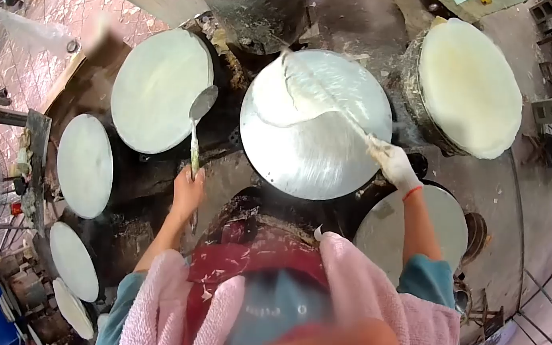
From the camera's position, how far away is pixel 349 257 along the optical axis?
12.67 inches

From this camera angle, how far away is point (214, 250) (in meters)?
0.352

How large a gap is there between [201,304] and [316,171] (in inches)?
17.43

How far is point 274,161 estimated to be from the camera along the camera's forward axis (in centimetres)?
61.4

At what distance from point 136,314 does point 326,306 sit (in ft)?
0.665

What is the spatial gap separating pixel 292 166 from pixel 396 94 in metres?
0.470

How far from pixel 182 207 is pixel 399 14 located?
1755mm

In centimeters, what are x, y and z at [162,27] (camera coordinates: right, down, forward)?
(-87.8, -110.6, 148.5)

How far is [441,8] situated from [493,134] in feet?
3.703

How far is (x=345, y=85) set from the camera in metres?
0.579

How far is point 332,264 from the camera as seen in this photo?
0.307 meters

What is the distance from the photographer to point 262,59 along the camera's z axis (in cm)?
119.1

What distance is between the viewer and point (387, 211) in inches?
23.41

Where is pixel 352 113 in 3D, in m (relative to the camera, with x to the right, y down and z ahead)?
(0.189, -0.150, 0.582)

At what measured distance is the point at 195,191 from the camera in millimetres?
484

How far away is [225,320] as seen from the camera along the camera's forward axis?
0.194 m

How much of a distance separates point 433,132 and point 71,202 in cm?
124.7

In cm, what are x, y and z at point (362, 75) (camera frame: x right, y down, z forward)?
(22.3, -25.6, 57.8)
